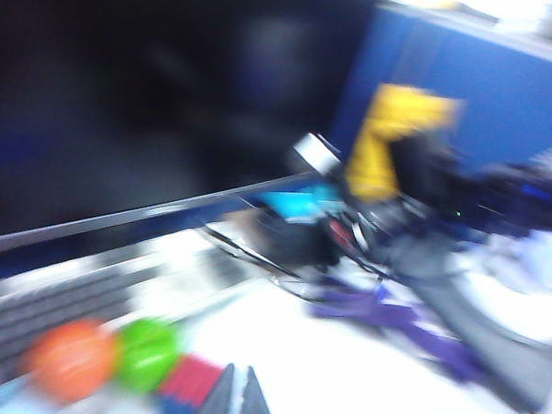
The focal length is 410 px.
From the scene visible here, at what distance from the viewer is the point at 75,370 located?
0.386 m

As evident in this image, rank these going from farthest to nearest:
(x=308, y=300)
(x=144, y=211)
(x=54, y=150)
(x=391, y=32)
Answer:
(x=391, y=32)
(x=308, y=300)
(x=144, y=211)
(x=54, y=150)

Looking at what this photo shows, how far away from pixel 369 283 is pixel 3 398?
0.481m

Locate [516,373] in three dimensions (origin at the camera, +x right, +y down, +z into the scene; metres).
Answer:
(0.349, 0.243, 0.602)

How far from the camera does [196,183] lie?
1.646 feet

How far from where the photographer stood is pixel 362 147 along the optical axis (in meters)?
0.857

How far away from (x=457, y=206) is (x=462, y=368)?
0.346 metres

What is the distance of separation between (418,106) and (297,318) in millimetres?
450

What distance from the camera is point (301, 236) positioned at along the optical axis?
0.404 meters

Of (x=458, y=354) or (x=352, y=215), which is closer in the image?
(x=352, y=215)

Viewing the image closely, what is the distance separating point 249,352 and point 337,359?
127mm

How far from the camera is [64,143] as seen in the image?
361 mm

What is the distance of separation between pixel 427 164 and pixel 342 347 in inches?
12.88

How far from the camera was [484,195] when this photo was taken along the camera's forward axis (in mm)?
367

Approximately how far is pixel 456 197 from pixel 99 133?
1.096 ft

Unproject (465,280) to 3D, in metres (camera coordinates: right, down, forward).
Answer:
(0.313, 0.122, 0.685)

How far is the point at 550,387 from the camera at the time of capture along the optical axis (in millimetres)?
608

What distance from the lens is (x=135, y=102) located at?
385 millimetres

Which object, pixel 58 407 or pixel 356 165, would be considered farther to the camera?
pixel 356 165

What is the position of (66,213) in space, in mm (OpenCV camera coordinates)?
(-200, 6, 401)

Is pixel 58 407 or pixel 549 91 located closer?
pixel 58 407

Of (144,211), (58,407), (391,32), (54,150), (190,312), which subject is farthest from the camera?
(391,32)

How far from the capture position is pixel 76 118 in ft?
1.167
